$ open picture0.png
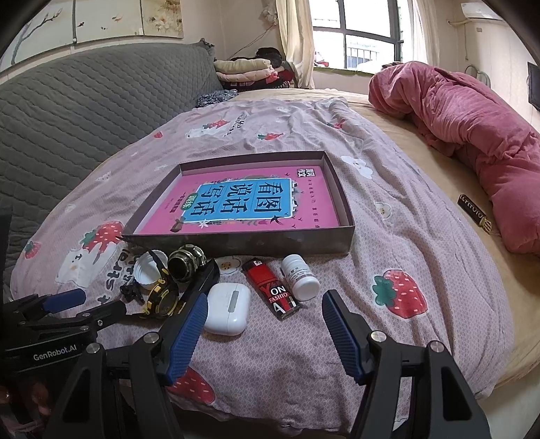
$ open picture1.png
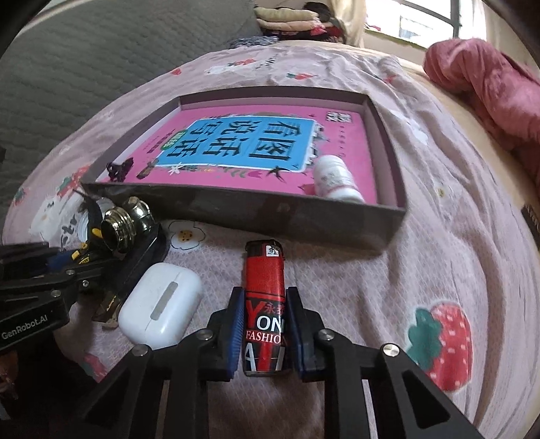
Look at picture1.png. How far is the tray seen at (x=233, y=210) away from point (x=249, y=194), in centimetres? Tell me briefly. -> About 2.0 centimeters, straight-line.
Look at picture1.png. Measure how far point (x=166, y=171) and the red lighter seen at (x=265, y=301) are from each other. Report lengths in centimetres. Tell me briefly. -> Approximately 16.3 centimeters.
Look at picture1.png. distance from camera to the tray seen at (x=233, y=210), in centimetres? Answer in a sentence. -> The camera is 13.3 centimeters from the tray seen at (x=233, y=210).
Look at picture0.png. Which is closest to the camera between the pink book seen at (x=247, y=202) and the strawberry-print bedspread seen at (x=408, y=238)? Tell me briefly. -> Looks like the strawberry-print bedspread.
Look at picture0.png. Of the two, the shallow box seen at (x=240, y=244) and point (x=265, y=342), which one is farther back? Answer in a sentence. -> My answer is the shallow box seen at (x=240, y=244).
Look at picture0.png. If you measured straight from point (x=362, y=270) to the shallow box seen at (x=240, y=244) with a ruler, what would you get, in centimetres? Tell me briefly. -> Around 13.7 centimeters.
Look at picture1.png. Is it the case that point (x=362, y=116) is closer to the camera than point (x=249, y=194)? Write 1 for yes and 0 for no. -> 0
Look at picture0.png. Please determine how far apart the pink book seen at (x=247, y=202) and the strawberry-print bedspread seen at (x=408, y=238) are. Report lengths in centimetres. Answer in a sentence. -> I'd say 24.1 centimeters.
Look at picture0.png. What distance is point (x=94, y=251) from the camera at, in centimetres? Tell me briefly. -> 27.0 centimeters or so.
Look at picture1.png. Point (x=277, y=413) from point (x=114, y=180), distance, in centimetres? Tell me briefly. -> Roughly 26.4 centimeters.
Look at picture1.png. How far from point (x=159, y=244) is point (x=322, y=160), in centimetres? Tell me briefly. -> Best guess: 12.6 centimeters.
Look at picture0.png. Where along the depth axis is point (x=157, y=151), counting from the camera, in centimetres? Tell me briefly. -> Looks like 58.8 centimeters.
